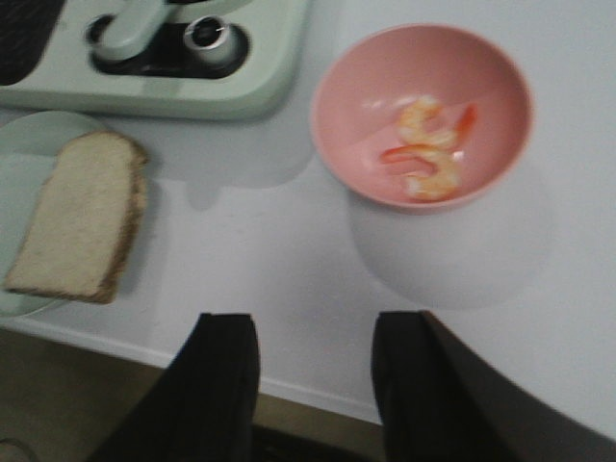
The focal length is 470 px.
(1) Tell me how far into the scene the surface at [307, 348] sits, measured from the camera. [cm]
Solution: It's roughly 31.5 centimeters from the lens.
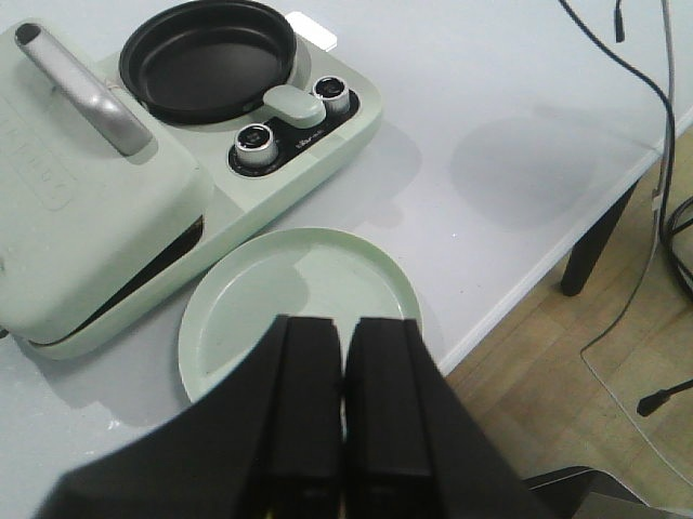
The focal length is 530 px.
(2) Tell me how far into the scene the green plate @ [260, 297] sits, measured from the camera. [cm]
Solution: It's roughly 43.0 centimeters from the lens.
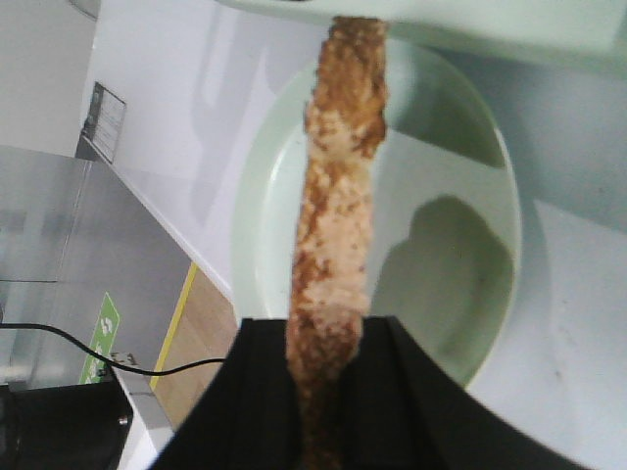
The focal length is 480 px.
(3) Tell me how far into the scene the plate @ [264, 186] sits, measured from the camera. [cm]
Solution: It's roughly 29.8 centimeters from the lens.
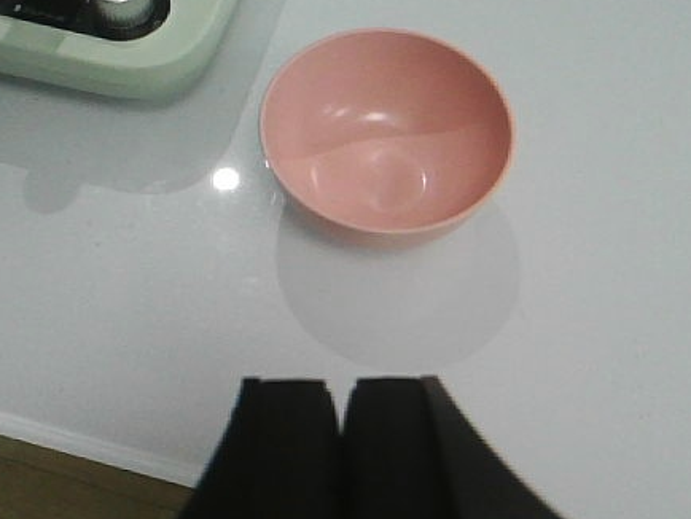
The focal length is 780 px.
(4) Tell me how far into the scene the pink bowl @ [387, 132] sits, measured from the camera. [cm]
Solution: It's roughly 45.7 centimeters from the lens.
